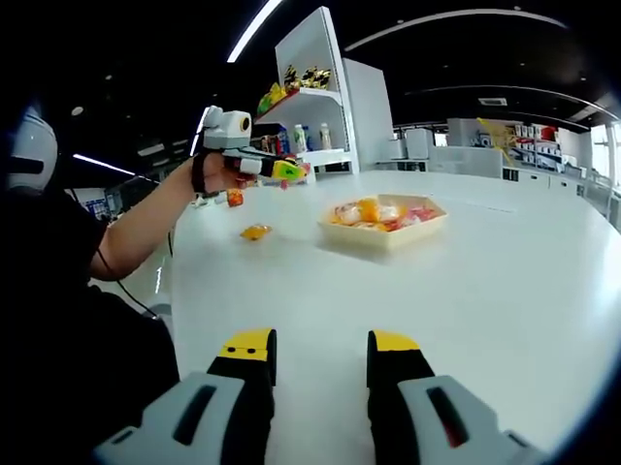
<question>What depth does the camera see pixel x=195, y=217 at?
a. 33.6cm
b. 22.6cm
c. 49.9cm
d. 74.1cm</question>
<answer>d. 74.1cm</answer>
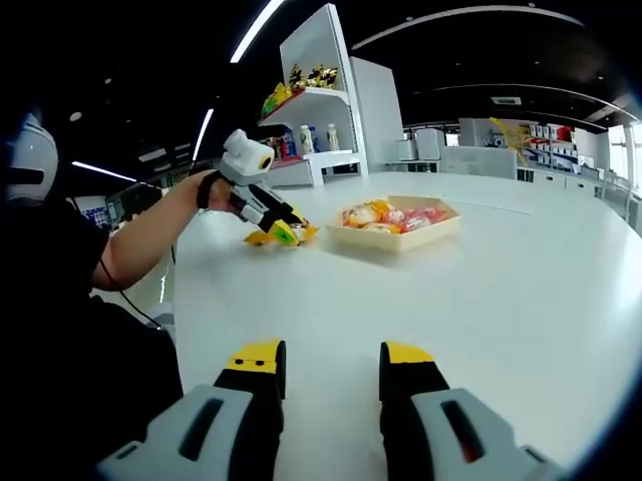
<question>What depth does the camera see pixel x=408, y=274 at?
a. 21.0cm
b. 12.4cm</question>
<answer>a. 21.0cm</answer>
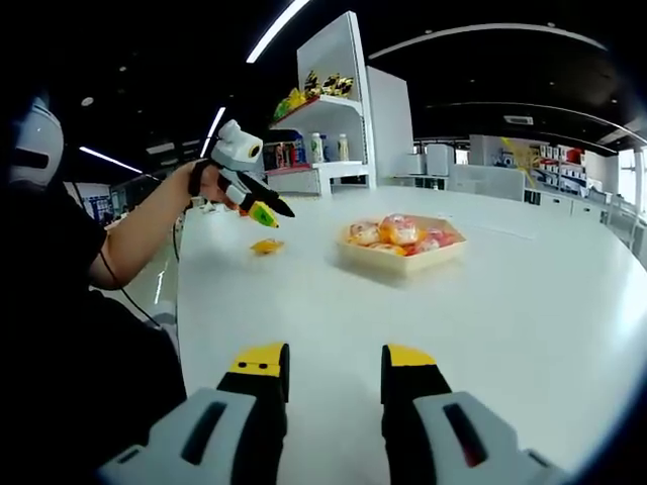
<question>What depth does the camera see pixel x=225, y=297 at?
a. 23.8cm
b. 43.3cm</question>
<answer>a. 23.8cm</answer>
